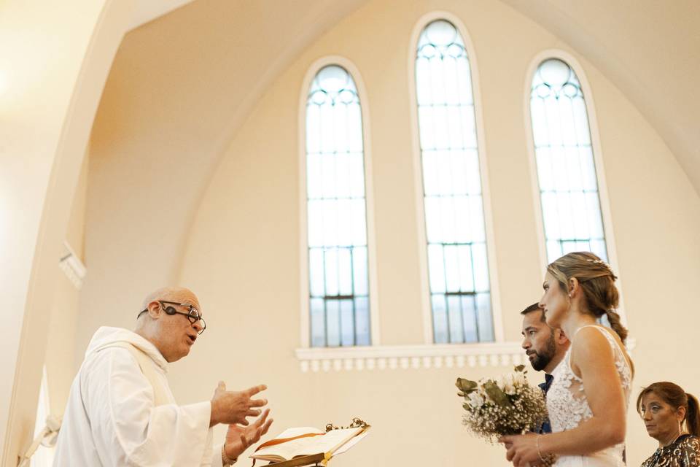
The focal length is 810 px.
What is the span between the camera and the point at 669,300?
30.9ft

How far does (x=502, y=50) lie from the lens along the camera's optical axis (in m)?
10.4

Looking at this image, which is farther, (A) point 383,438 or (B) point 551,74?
(B) point 551,74

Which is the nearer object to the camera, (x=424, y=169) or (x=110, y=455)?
(x=110, y=455)

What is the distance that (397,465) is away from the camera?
8727 millimetres

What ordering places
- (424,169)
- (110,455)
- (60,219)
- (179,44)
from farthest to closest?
(424,169) > (179,44) > (60,219) > (110,455)

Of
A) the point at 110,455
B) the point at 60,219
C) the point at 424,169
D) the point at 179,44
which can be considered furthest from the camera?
the point at 424,169

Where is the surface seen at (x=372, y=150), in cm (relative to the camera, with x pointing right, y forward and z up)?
(28, 1000, 102)

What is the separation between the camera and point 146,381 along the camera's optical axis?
3.23 m

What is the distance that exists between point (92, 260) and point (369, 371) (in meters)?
3.27

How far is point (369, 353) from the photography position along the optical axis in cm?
911

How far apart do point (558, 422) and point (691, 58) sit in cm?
752

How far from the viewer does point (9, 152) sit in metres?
4.70

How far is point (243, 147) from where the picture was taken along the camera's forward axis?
996cm

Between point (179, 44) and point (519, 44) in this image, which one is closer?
point (179, 44)

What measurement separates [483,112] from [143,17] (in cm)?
434

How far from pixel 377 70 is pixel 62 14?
579 cm

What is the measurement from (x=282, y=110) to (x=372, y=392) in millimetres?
3668

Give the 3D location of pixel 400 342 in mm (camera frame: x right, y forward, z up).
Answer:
(577, 9211, -1241)

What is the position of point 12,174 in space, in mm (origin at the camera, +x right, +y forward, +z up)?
(-1949, 4668, 343)

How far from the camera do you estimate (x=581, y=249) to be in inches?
385

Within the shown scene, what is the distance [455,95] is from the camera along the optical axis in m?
10.4

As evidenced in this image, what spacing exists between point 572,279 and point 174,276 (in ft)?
22.3
